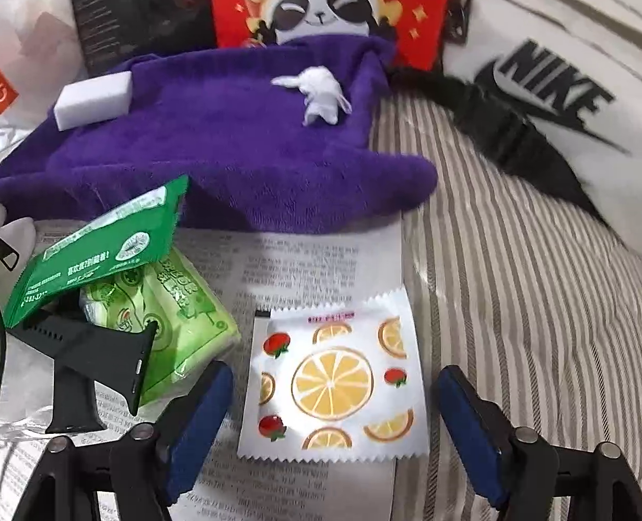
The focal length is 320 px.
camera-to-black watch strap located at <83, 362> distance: 96 millimeters.
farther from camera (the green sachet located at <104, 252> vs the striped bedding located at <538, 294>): The striped bedding.
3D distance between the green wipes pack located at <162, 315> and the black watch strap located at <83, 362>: 42 millimeters.
